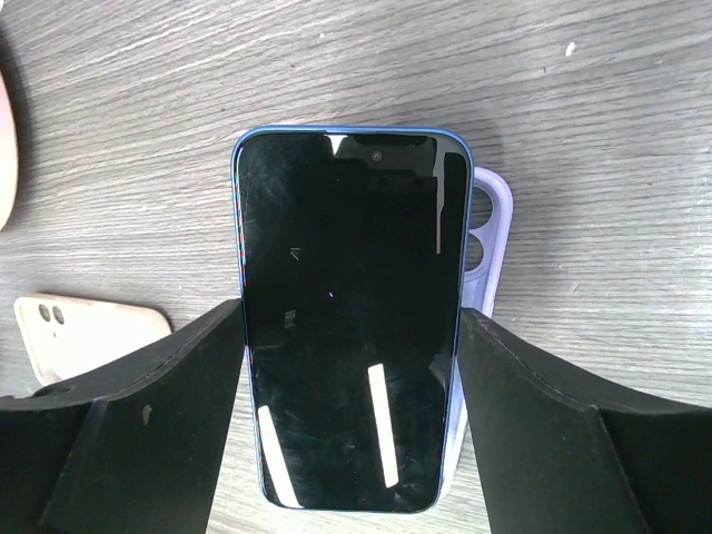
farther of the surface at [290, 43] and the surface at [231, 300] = the surface at [290, 43]
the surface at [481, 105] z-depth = 155 mm
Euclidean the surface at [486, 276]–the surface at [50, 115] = 266 mm
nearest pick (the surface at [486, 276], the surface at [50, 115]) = the surface at [486, 276]
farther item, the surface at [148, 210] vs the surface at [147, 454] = the surface at [148, 210]
